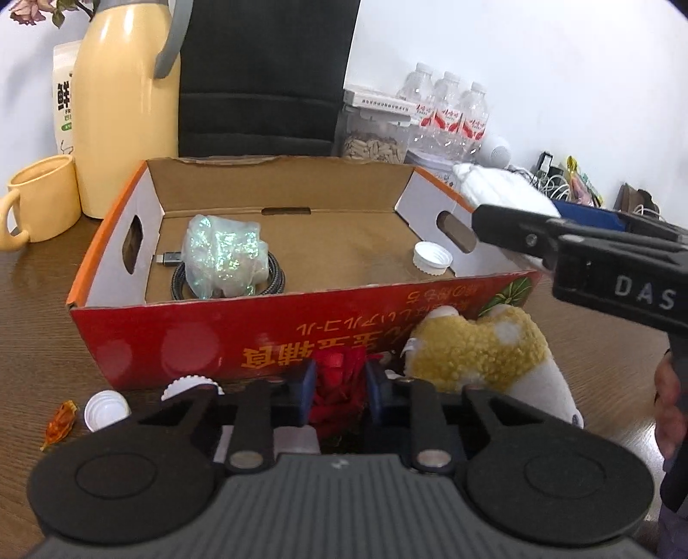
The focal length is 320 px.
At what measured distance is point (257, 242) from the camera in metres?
0.216

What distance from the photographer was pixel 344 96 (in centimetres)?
40.7

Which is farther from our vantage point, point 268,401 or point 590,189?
point 590,189

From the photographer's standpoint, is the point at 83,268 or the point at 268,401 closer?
the point at 268,401

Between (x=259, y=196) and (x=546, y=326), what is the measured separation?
35.0 cm

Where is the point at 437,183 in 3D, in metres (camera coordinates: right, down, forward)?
(0.114, -0.124, 0.358)

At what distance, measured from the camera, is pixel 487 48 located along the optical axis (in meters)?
0.480

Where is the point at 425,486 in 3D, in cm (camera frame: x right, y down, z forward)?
(1.6, 3.7, 5.0)

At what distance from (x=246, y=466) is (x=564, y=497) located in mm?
64

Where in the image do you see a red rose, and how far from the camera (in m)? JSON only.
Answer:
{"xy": [338, 398], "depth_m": 0.142}

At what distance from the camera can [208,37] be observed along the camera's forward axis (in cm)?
31.9

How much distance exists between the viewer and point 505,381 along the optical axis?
0.171 m

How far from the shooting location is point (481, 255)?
29.6cm

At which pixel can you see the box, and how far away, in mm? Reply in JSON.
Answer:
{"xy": [267, 340], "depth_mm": 167}

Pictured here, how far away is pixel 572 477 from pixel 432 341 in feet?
0.449

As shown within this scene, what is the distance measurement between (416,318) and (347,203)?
0.233 metres

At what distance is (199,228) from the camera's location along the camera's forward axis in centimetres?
20.6

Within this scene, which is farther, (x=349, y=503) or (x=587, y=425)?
(x=587, y=425)

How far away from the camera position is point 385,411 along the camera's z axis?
0.094m
